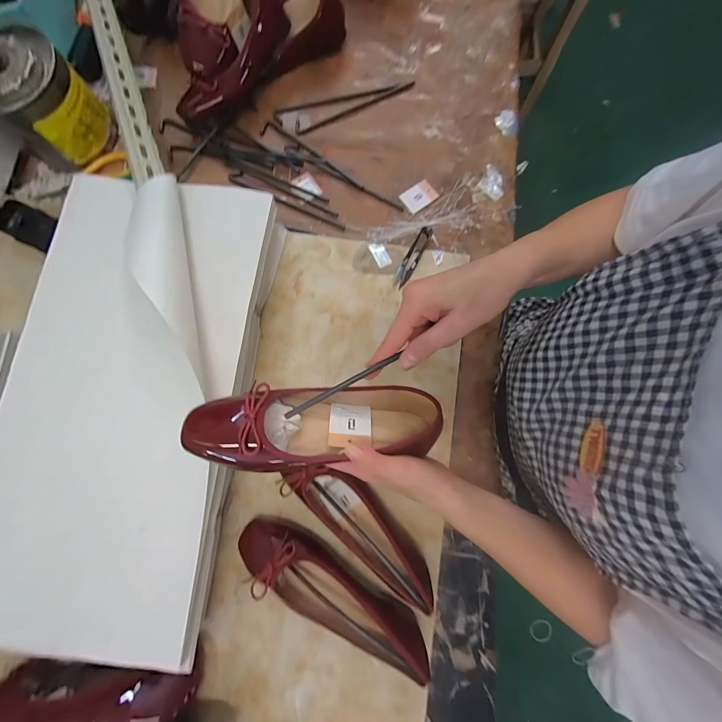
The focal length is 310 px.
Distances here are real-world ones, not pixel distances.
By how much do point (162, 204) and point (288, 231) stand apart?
163 mm

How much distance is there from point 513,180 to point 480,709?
0.731 m

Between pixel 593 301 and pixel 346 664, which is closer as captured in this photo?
pixel 593 301

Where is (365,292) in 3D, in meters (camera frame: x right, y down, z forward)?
(0.006, -0.101, 0.459)

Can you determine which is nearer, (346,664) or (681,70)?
(346,664)

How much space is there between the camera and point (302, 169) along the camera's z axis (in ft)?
1.656

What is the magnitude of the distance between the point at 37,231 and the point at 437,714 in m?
0.871

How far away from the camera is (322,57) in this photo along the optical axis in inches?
21.24

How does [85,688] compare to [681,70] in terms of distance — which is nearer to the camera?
[85,688]

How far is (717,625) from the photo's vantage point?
174mm

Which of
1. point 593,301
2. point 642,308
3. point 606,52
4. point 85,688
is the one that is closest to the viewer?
point 642,308

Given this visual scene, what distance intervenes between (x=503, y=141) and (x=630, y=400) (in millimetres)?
488

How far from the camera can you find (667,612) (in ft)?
0.677

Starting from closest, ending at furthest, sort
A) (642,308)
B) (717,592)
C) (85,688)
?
(717,592) → (642,308) → (85,688)

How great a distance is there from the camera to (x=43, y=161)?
49.1 centimetres

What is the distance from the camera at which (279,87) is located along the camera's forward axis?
532 millimetres

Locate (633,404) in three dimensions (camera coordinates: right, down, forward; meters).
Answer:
(0.183, 0.029, 0.211)

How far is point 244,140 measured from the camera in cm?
52.0

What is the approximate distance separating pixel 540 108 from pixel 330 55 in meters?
1.339

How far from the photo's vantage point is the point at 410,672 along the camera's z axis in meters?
0.323

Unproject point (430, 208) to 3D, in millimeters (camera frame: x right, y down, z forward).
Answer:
(108, -237, 488)

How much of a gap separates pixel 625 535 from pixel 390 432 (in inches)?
7.76

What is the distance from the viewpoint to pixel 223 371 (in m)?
0.356
